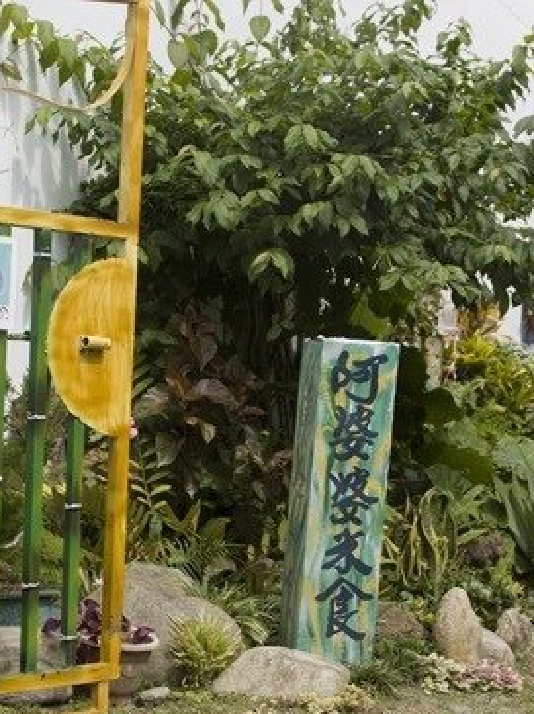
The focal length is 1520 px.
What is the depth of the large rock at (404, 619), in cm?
680.5
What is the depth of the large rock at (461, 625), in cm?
666.0
